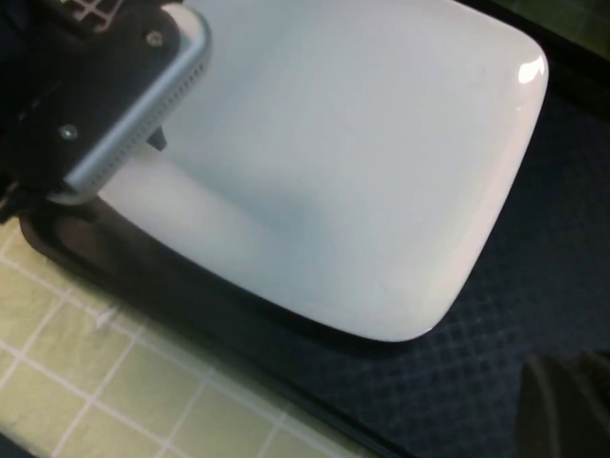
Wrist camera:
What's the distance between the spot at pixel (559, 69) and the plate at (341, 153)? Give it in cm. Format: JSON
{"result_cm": 17.0}
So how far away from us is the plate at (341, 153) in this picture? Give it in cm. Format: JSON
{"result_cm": 39.8}
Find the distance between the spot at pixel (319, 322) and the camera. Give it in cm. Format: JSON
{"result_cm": 34.9}
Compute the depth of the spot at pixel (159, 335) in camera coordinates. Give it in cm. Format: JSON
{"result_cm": 35.9}
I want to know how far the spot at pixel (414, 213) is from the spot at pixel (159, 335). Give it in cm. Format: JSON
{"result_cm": 16.9}
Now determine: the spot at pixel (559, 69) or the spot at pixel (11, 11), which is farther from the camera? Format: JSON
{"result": "spot at pixel (559, 69)"}
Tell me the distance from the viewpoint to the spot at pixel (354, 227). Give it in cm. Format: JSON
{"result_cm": 38.1}
